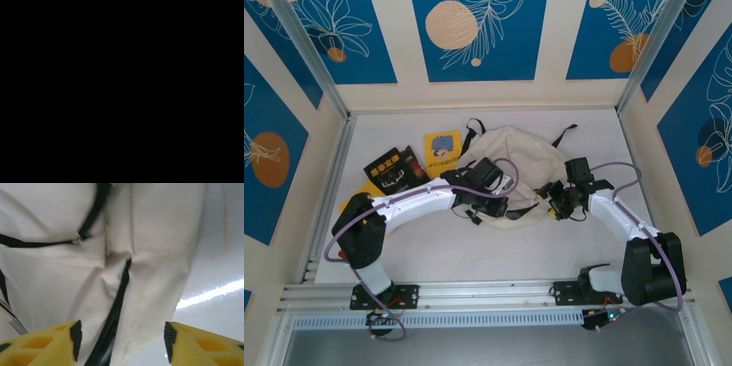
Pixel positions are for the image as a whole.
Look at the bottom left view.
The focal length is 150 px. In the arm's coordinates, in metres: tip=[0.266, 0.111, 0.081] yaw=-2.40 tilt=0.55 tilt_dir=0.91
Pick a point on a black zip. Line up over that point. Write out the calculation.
Black zip: pixel (118, 297)
Going straight down, the gripper lands at: (155, 284)
Gap right in the image ~ -0.032 m
Gap up in the image ~ -0.023 m
Image right, in the arm's axes = (cos(yaw), sin(yaw)) = (cos(-2.40), sin(-2.40)) = (-0.737, -0.675)
Image up, in the arm's axes = (-sin(yaw), cos(yaw)) = (0.675, -0.737)
Move = gap right * image right + gap up * image up = -0.032 * (-0.737, -0.675) + (-0.023) * (0.675, -0.737) = (0.008, 0.039) m
Goal = tip + move = (0.266, 0.111) + (0.008, 0.039) = (0.274, 0.150) m
Distance to move = sqrt(0.008**2 + 0.039**2) = 0.040 m
Lined up before moving (within 0.02 m)? 0.040 >= 0.02, so no
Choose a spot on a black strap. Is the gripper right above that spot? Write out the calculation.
Black strap: pixel (95, 209)
Going straight down, the gripper lands at: (155, 284)
Gap right in the image ~ -0.051 m
Gap up in the image ~ 0.059 m
Image right, in the arm's axes = (cos(yaw), sin(yaw)) = (cos(-2.40), sin(-2.40)) = (-0.737, -0.675)
Image up, in the arm's axes = (-sin(yaw), cos(yaw)) = (0.675, -0.737)
Move = gap right * image right + gap up * image up = -0.051 * (-0.737, -0.675) + 0.059 * (0.675, -0.737) = (0.077, -0.009) m
Goal = tip + move = (0.266, 0.111) + (0.077, -0.009) = (0.343, 0.102) m
Distance to move = sqrt(0.077**2 + (-0.009)**2) = 0.078 m
Lined up (within 0.02 m)? 0.078 >= 0.02, so no
